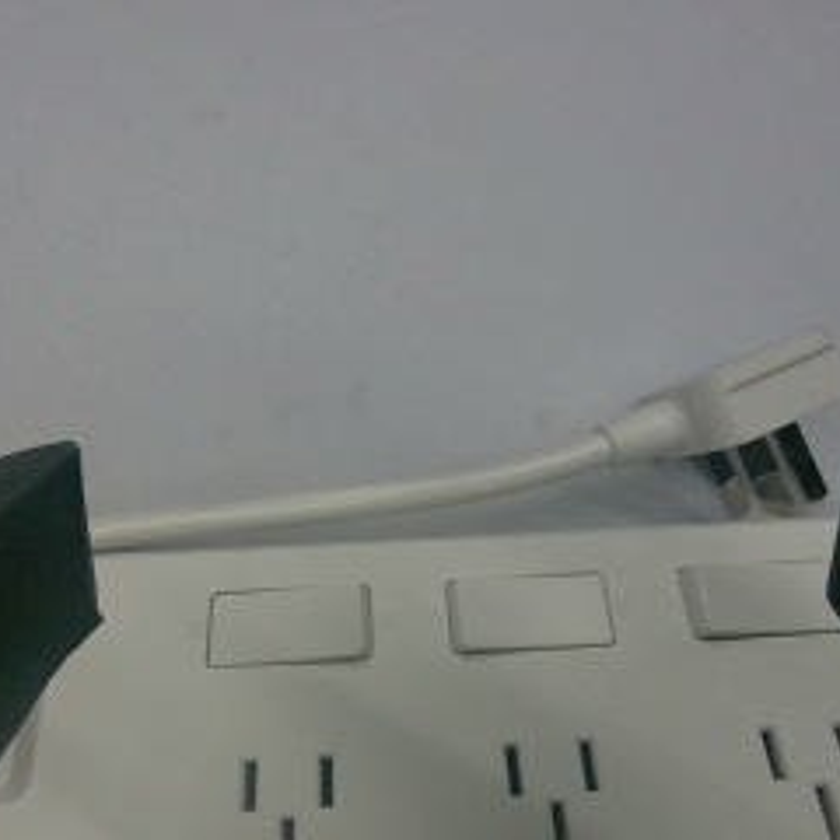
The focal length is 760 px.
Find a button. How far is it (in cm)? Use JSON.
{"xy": [526, 610], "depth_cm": 13.9}
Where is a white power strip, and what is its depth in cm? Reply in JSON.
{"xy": [642, 729], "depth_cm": 12.8}
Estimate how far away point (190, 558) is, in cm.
14.7
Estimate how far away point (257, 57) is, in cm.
27.5
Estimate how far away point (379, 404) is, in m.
0.195
